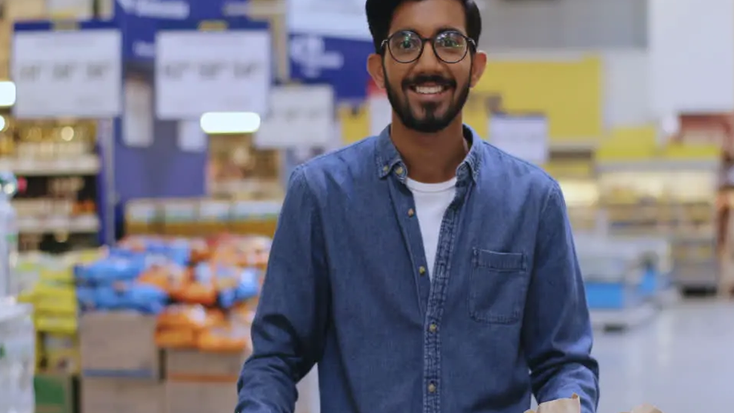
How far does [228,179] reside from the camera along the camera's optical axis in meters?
16.0

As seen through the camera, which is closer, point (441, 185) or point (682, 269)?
point (441, 185)

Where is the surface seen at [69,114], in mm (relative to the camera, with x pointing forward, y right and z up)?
(8085, -1810, 562)

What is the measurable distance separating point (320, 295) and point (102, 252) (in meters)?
5.34

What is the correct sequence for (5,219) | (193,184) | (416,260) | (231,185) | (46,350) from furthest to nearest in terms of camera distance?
(231,185) → (193,184) → (46,350) → (5,219) → (416,260)

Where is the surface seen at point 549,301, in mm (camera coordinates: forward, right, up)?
(2192, 305, -159)

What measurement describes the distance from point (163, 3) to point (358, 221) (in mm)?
6747

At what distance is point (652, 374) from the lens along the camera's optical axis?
37.7 ft

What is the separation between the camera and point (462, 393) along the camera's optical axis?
213 centimetres

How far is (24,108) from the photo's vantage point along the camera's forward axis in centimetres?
816

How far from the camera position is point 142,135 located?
10.9m

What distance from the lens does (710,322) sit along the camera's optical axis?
1717 centimetres

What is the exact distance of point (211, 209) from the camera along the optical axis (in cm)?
998

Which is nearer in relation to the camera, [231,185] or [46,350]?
[46,350]

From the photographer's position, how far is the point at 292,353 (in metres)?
2.19

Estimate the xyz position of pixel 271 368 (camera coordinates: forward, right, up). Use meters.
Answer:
(2.15, -0.15, -0.26)

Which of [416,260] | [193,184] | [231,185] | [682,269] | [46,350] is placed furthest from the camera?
[682,269]

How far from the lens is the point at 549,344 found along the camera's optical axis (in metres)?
2.18

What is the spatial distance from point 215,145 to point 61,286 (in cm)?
1193

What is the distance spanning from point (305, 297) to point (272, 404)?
0.20 meters

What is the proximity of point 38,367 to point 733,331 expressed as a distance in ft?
38.1

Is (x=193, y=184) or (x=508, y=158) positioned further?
(x=193, y=184)

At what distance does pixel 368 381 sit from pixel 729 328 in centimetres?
1481
